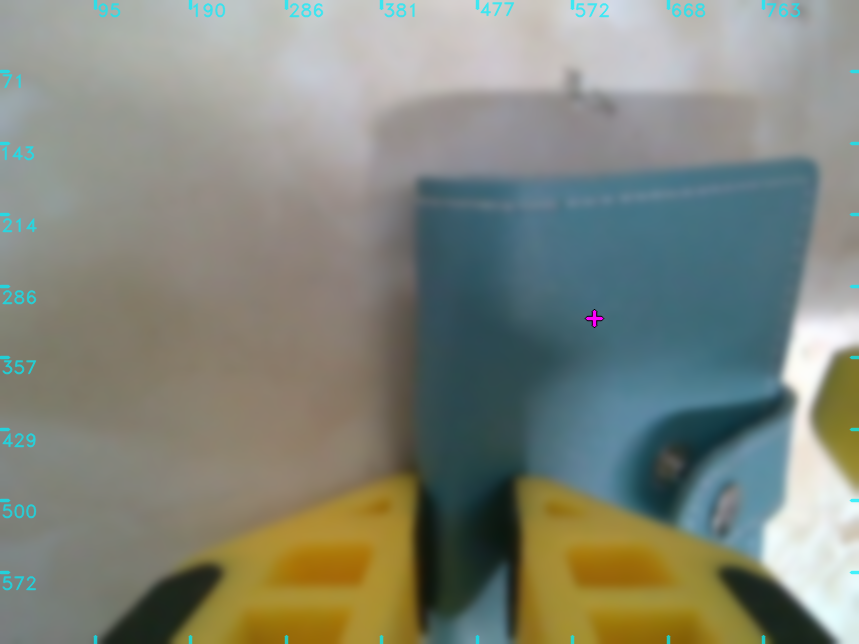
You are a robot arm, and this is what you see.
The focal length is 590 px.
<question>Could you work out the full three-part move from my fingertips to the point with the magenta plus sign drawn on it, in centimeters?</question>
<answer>right by 1.8 centimeters; up by 3.2 centimeters; forward by 0.5 centimeters</answer>
